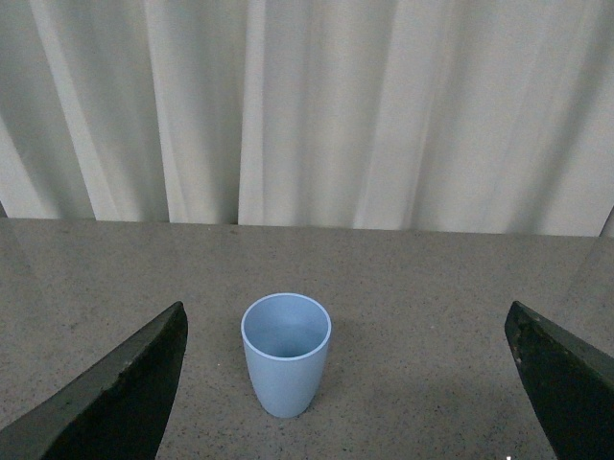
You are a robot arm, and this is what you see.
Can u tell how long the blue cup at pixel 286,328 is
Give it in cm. 11.4cm.
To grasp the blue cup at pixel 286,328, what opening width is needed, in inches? 2.6in.
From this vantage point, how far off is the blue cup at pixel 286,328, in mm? 381mm.
